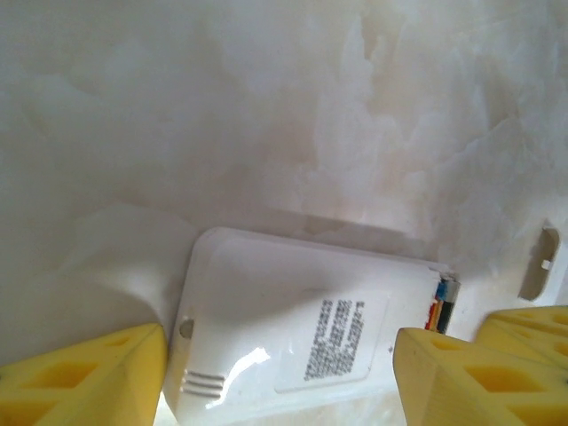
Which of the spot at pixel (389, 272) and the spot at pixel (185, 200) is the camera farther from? The spot at pixel (389, 272) is farther.
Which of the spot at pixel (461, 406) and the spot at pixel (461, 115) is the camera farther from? The spot at pixel (461, 115) is farther.
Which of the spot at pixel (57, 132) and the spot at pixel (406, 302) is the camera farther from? The spot at pixel (406, 302) is farther.
